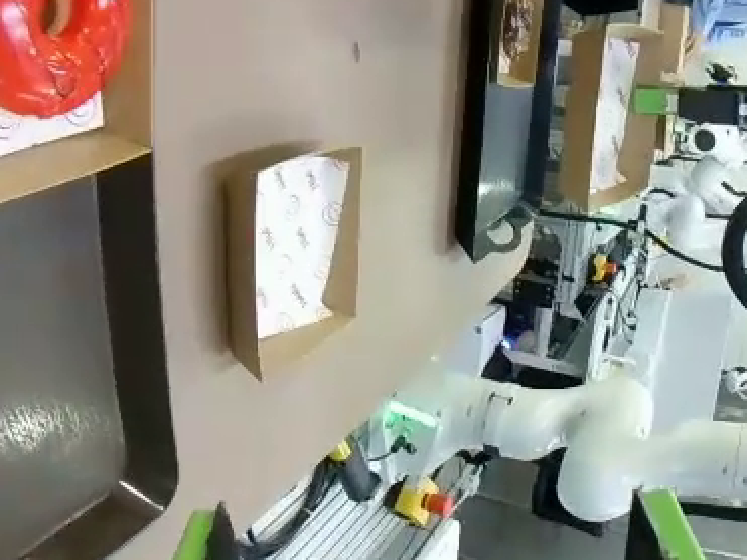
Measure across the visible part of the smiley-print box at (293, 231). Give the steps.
Physical size ~ 15.6 cm
Edges: (293, 150), (293, 359)
Size in pixels = 359 - 150 = 209 px
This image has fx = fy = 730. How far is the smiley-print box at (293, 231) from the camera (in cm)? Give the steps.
Distance from the camera = focal length * physical size / size in pixels = 730 * 15.6 / 209 = 54.5 cm
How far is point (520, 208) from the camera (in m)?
1.03
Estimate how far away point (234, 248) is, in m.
0.46
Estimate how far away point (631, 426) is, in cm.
104.1
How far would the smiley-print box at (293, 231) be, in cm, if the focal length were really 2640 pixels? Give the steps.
Distance from the camera = focal length * physical size / size in pixels = 2640 * 15.6 / 209 = 197.1 cm
